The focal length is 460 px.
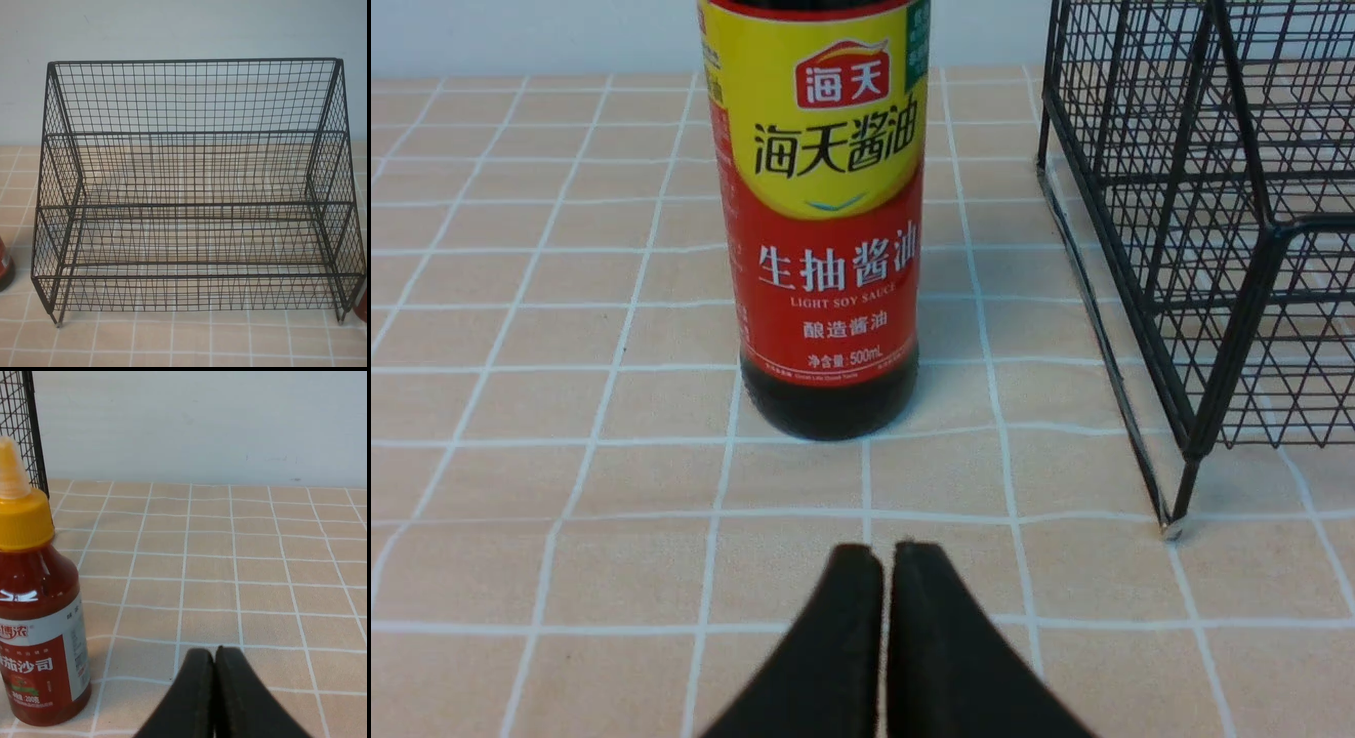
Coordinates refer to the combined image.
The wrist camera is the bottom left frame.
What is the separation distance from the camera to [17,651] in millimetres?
261

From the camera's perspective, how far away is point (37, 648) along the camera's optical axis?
260 mm

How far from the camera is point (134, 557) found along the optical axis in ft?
1.51

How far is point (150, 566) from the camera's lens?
17.62 inches

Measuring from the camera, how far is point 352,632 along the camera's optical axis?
37.4 cm

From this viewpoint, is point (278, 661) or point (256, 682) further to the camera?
point (278, 661)

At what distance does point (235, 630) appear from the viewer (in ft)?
1.23

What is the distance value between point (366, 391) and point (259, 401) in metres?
0.12

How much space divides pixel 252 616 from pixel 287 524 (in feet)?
0.54

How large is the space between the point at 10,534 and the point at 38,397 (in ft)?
1.25

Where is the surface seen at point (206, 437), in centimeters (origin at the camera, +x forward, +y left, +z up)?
(57.9, -3.0, 14.7)

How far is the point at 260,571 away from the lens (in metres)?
0.44

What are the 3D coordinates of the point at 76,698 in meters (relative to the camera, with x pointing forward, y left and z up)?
(0.299, 0.069, -0.093)

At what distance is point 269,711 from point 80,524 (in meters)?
0.45

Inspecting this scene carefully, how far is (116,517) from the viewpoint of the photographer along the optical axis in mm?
524

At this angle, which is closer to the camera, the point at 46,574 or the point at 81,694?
the point at 46,574

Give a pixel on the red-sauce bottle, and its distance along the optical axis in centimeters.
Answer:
[34,610], 24.8 centimeters

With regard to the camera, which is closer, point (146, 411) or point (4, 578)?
point (4, 578)
